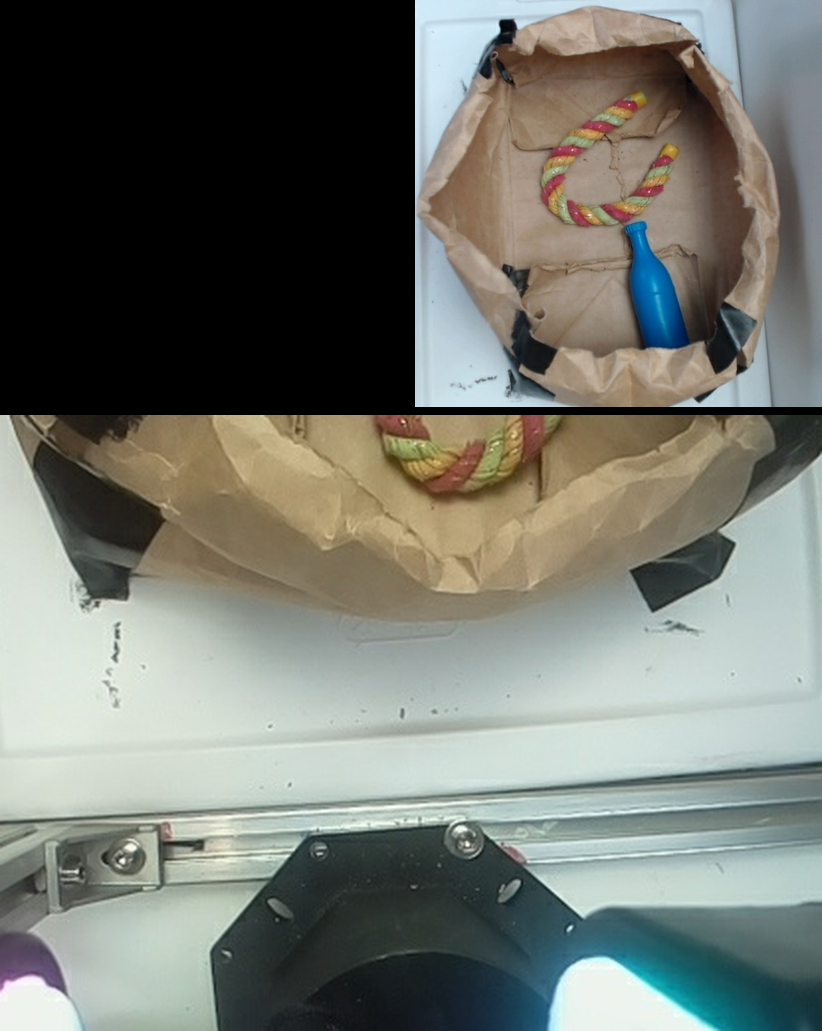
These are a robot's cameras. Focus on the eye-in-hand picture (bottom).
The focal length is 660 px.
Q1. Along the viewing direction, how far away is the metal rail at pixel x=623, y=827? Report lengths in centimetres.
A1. The depth is 30.0 cm.

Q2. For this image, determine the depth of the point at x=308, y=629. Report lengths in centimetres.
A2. The camera is 28.5 cm from the point at x=308, y=629.

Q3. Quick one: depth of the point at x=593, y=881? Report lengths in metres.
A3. About 0.299 m from the camera.

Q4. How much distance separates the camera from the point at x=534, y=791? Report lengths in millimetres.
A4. About 295 mm from the camera.

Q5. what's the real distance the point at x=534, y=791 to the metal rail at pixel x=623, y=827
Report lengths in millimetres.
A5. Around 43 mm.

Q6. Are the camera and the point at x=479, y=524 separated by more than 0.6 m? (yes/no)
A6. no

